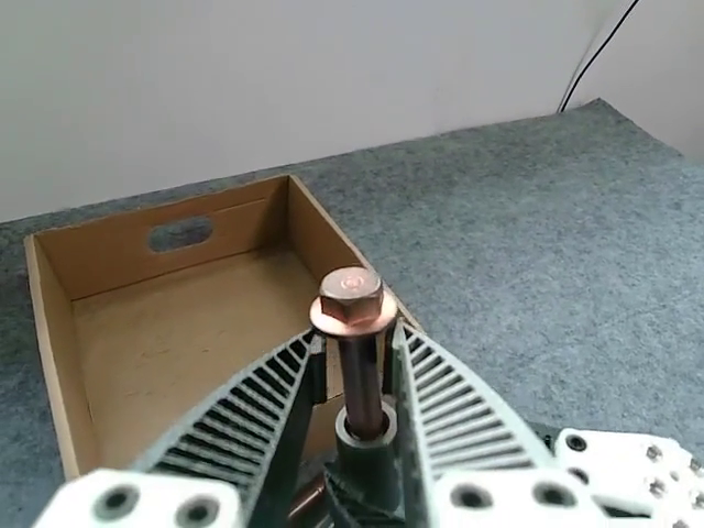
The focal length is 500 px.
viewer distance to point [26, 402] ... 28.2 cm
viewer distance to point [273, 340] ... 32.9 cm
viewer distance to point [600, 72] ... 61.5 cm
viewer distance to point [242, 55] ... 42.1 cm
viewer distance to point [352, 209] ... 43.7 cm
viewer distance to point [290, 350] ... 11.3 cm
